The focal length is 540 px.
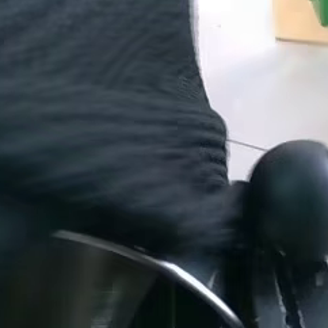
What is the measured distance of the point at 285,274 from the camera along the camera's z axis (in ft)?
0.241

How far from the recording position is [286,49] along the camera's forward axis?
339mm

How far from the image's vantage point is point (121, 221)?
0.216 feet

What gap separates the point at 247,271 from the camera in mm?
74

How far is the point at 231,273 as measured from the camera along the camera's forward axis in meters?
0.074

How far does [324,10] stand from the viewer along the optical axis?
293mm

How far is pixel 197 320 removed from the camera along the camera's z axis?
66 millimetres

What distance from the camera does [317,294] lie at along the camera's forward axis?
70 millimetres

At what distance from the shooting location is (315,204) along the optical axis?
0.073 metres
